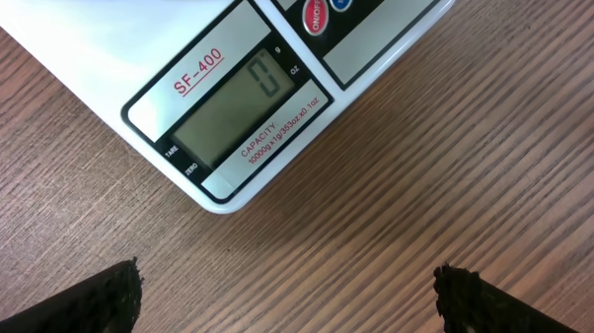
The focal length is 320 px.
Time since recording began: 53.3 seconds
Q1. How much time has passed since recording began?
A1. 53.3 seconds have passed since recording began.

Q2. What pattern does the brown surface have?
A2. Wood grain streaks

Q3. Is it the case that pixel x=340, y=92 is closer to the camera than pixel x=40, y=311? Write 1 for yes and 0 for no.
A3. 0

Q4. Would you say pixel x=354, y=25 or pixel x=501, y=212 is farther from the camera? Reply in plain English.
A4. I'd go with pixel x=501, y=212.

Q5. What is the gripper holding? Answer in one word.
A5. Nothing

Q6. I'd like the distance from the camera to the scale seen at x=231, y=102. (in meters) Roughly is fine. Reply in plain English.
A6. I'd say 0.13 metres.

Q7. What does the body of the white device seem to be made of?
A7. It seems to be made of white plastic.

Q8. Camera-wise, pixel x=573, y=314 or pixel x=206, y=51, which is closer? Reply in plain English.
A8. Pixel x=206, y=51 is nearer the lens.

